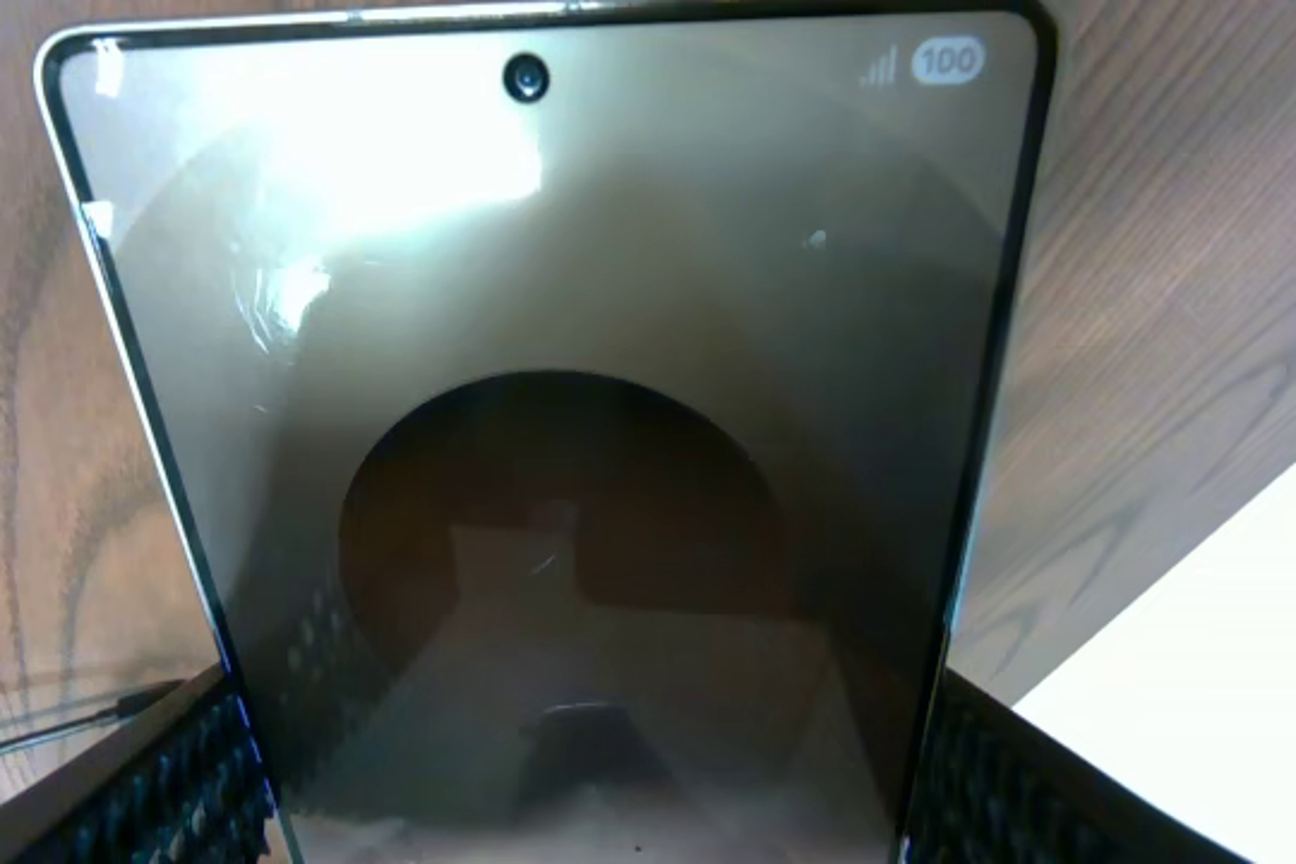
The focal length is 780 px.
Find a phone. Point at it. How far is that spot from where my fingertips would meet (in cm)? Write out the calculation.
Where the fingertips would meet: at (594, 709), depth ~ 9.5 cm
Phone: at (555, 262), depth ~ 7.1 cm
Forward = object depth - fingertip depth = 7.1 - 9.5 = -2.4 cm
Right of the fingertips ~ -0.3 cm
Down from the fingertips ~ -4.9 cm
Distance = sqrt(forward**2 + right**2 + down**2) = sqrt((-2.4)**2 + (-0.3)**2 + (-4.9)**2) = 5.5 cm
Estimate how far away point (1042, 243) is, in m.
0.268
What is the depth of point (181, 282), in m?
0.072
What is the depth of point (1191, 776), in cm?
48.8
